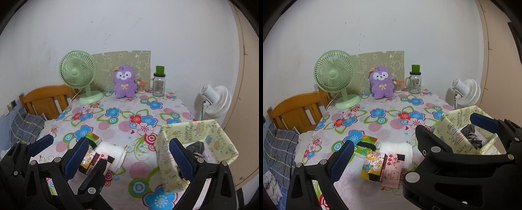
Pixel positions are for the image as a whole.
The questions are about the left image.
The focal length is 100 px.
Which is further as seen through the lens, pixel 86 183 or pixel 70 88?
pixel 70 88

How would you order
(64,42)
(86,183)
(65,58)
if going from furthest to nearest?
(64,42) > (65,58) > (86,183)

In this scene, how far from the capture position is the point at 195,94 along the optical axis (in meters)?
0.72

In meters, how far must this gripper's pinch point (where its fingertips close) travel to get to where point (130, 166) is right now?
0.16

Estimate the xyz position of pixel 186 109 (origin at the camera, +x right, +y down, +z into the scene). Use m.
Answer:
(0.303, -0.007, 0.462)

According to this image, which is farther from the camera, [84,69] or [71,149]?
[84,69]

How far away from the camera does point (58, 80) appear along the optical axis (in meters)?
0.66

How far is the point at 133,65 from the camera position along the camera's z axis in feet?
2.06

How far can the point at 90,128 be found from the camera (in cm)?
38.2

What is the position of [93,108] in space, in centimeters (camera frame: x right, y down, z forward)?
(-19.1, -1.2, 51.7)

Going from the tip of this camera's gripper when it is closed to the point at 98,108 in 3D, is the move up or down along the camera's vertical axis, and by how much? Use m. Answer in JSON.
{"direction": "up", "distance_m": 0.049}

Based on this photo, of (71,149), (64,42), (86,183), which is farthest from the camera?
(64,42)

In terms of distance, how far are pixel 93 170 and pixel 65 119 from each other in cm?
46.4

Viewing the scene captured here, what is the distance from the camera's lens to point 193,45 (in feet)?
1.67

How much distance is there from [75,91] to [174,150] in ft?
2.54

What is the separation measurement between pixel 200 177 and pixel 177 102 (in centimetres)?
53.8

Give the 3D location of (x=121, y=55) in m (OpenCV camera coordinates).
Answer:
(-0.050, -0.367, 0.593)

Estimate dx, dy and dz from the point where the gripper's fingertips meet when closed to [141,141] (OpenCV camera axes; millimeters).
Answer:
(40, 65, 190)

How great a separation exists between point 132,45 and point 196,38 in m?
0.51

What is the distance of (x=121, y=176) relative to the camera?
0.22 m

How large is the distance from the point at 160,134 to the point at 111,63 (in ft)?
1.90

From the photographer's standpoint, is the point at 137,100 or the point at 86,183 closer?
the point at 86,183

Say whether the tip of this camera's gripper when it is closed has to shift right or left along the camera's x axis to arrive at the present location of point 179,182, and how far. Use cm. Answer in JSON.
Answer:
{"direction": "right", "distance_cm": 8.0}

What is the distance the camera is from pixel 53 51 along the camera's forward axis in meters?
0.52

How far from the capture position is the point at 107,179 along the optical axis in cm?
21.1

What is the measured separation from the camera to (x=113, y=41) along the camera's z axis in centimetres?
53.6

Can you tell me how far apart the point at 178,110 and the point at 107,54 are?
0.56 meters
